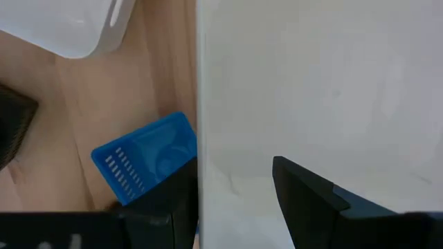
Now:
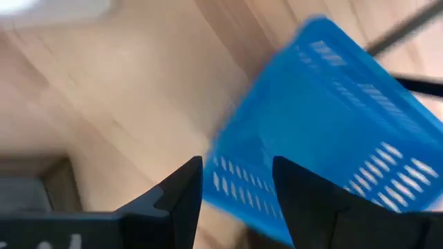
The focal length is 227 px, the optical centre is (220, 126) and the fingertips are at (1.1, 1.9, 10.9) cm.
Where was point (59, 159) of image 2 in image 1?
[33, 101]
